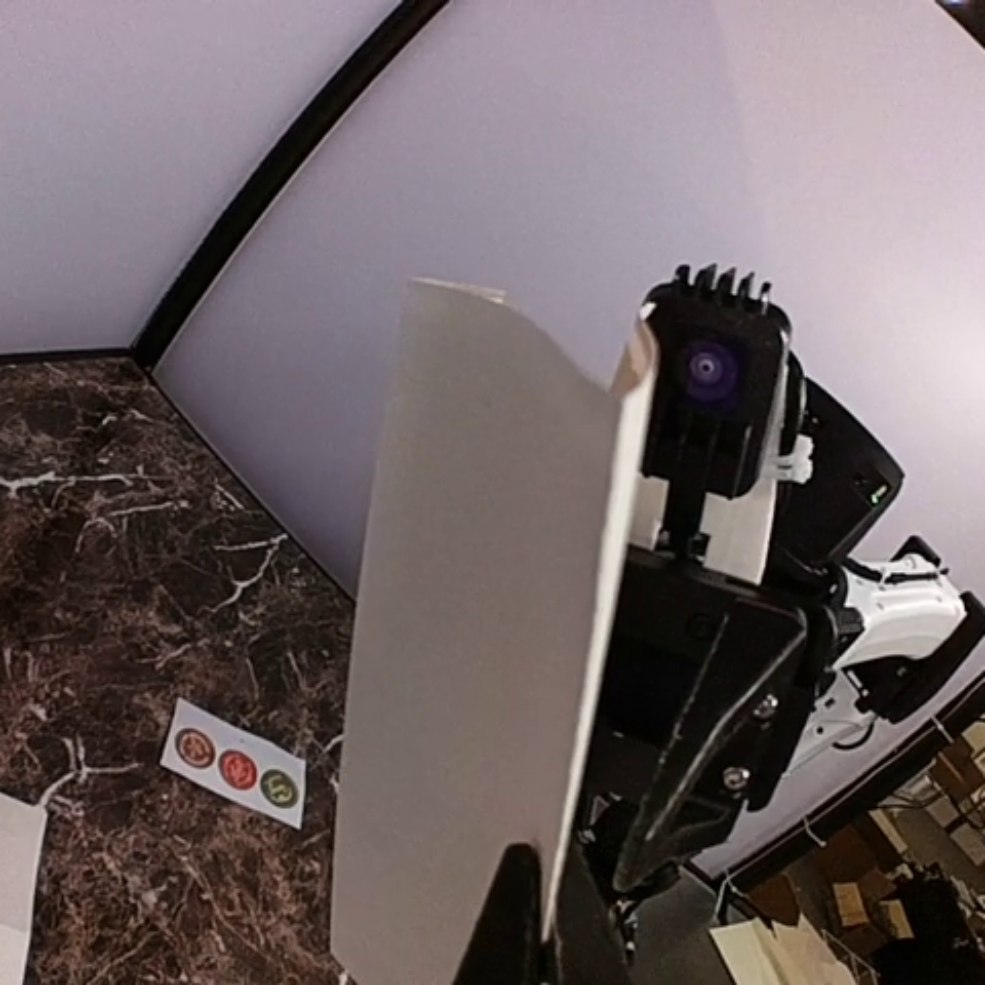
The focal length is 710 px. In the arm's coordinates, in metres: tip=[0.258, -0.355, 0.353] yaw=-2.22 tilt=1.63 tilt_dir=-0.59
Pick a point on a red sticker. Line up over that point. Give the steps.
Red sticker: pixel (237, 764)
Spot straight below the gripper: below the image
Gap right in the image ≈ 0.009 m
Gap up in the image ≈ 0.298 m
Image right, in the arm's axes = (cos(yaw), sin(yaw)) = (cos(-2.22), sin(-2.22)) = (-0.605, -0.797)
Image up, in the arm's axes = (-sin(yaw), cos(yaw)) = (0.797, -0.605)
Move = gap right × image right + gap up × image up = 0.009 × (-0.605, -0.797) + 0.298 × (0.797, -0.605) = (0.232, -0.187) m
Target = tip + move = (0.258, -0.355) + (0.232, -0.187) = (0.490, -0.542) m
Length of the move = √(0.232² + (-0.187)²) = 0.298 m
Lined up before moving (within 0.02 m)? 0.298 ≥ 0.02, so no
